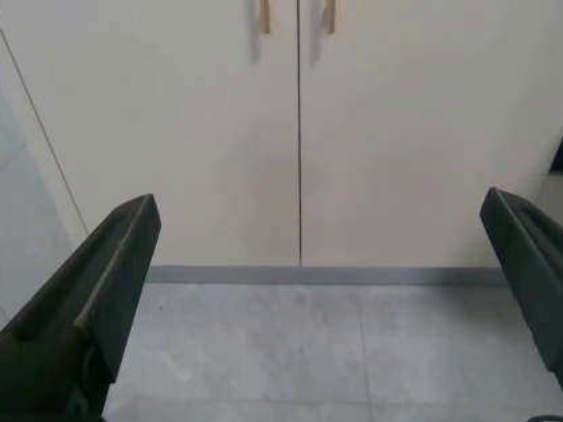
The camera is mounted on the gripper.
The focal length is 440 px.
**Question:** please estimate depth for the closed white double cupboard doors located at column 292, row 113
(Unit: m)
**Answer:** Roughly 0.667 metres.

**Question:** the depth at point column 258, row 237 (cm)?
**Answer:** Roughly 83.5 centimetres.

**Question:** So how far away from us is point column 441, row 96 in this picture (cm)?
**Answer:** Roughly 64.1 centimetres.

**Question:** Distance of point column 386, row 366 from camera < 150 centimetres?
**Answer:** Yes.

